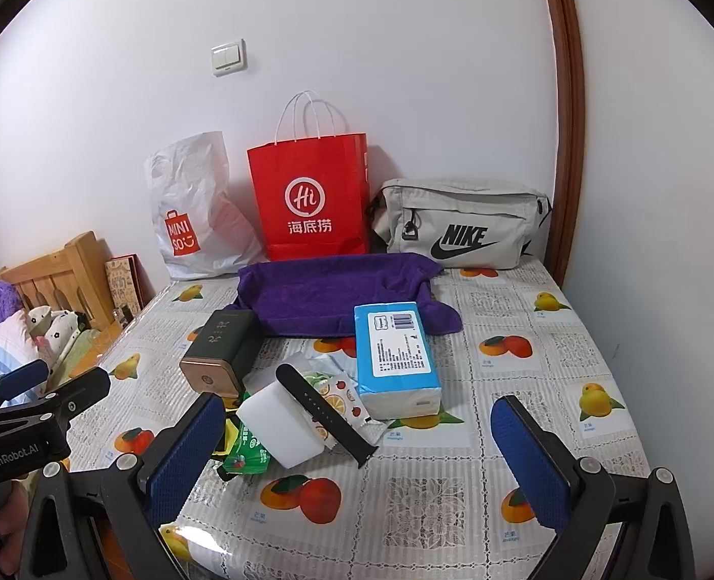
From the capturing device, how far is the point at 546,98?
0.549m

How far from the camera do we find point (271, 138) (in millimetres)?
672

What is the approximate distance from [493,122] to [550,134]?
0.159 meters

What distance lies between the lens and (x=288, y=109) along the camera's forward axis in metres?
0.635

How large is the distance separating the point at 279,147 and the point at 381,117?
242 millimetres

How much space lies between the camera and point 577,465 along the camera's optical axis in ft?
0.198

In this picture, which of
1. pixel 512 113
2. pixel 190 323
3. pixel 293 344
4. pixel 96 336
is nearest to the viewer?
pixel 293 344

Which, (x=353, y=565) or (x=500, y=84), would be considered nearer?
(x=353, y=565)

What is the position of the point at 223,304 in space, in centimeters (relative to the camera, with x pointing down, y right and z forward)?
(2.7, -26.9, 58.8)

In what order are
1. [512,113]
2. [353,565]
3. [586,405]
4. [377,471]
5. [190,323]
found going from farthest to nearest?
[512,113]
[190,323]
[586,405]
[377,471]
[353,565]

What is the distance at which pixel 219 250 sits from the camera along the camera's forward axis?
63.4 cm

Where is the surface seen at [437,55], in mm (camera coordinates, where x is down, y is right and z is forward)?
(-532, 178, 541)

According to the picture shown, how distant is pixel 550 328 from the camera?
1.476 feet

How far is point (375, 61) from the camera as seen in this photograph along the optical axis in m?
0.565

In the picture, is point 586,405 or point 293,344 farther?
point 293,344

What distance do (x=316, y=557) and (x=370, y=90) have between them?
0.801 m

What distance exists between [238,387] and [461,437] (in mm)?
285

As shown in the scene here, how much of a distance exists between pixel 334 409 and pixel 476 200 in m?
0.500

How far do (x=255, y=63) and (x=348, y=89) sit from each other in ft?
0.788

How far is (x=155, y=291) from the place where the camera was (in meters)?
0.932

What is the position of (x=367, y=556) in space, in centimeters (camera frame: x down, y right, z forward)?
(23.9, 0.9, 20.6)

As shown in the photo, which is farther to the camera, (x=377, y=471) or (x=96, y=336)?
(x=96, y=336)

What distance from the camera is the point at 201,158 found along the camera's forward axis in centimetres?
53.6
